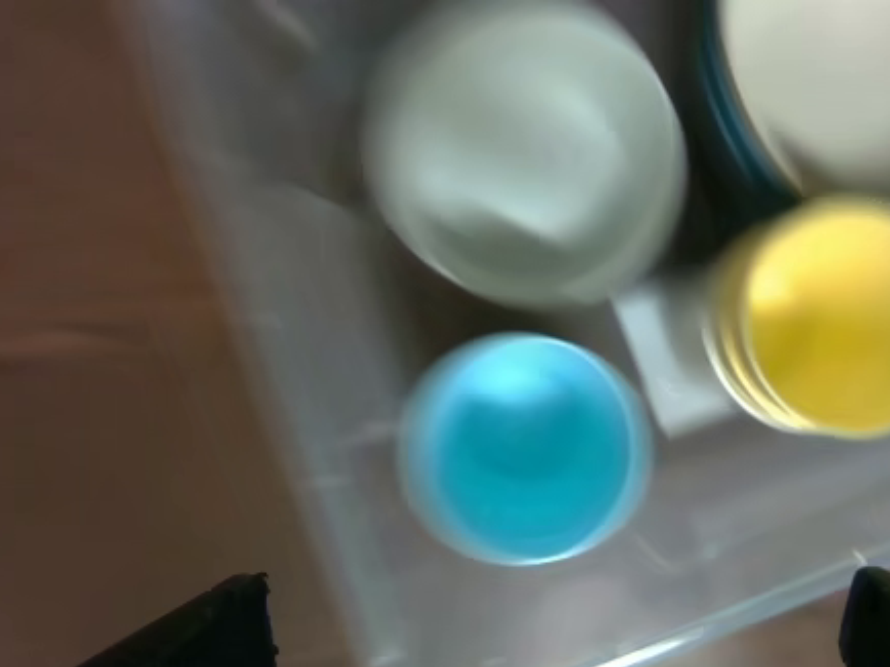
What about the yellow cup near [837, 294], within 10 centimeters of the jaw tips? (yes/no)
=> No
